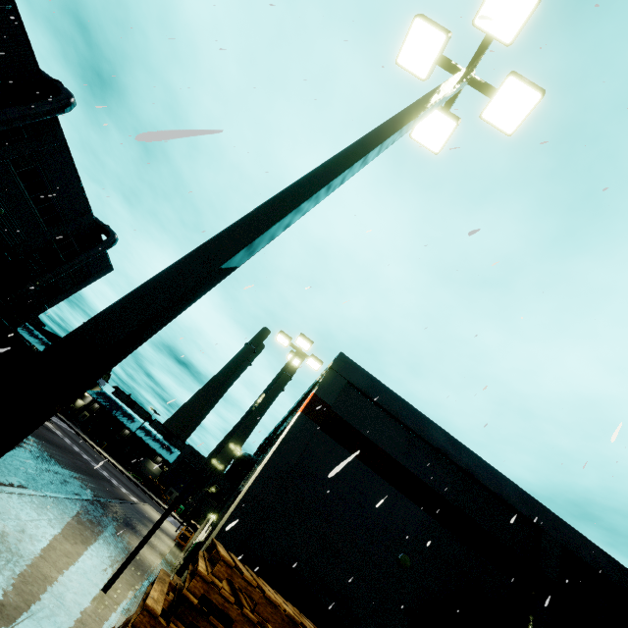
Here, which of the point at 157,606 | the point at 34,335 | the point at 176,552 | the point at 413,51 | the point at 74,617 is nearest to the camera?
the point at 157,606

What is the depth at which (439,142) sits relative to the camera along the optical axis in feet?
19.8

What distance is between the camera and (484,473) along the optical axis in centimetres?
1362

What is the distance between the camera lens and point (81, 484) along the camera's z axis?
20641 mm

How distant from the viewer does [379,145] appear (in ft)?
9.93

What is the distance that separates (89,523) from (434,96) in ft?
60.9

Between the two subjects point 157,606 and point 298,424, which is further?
point 298,424

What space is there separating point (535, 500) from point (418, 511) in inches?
225

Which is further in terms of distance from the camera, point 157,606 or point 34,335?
point 34,335

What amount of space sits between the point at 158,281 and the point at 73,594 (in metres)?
10.3

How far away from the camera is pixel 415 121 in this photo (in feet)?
12.2

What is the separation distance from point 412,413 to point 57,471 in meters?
20.8

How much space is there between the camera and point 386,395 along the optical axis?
14.2 meters

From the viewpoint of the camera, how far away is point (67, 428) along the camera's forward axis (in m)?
47.1

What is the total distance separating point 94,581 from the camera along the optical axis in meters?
8.92

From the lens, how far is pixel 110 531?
47.9 ft

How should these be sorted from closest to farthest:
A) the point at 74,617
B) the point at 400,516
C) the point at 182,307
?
the point at 182,307
the point at 74,617
the point at 400,516

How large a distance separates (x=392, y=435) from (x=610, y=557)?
10.5m

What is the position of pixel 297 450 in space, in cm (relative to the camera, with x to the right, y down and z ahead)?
(-61, 519, 1191)

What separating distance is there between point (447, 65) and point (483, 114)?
3.30 ft

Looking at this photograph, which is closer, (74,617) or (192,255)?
(192,255)

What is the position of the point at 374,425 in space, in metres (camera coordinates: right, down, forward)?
(2.61, 4.81, 13.55)

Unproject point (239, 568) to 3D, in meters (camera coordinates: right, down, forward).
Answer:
(-0.85, 2.92, 3.60)
